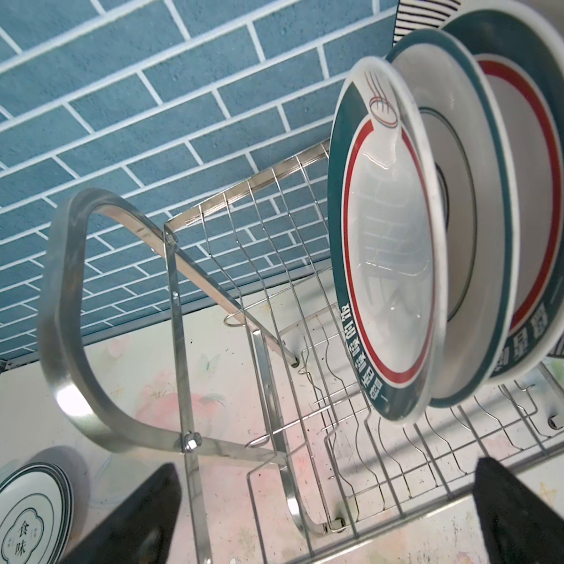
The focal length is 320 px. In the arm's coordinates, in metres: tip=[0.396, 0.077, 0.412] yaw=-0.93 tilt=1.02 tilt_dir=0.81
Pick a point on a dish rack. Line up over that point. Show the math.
Dish rack: at (69, 313)
Spot straight below the gripper: (397, 491)
Error right in the image ≈ -0.120 m
Error up in the image ≈ 0.061 m
Image right, in the arm's axes = (cos(yaw), sin(yaw)) = (cos(-0.93), sin(-0.93)) = (0.598, -0.802)
Image up, in the arm's axes = (-sin(yaw), cos(yaw)) = (0.802, 0.598)
Move = error right * image right + error up * image up = -0.120 * (0.598, -0.802) + 0.061 * (0.802, 0.598) = (-0.023, 0.133) m
New position = tip + move = (0.396, 0.077) + (-0.023, 0.133) = (0.373, 0.210) m
Length of the move = sqrt((-0.023)^2 + 0.133^2) = 0.135 m
Lined up before the move (within 0.02 m)? 0.135 >= 0.02, so no
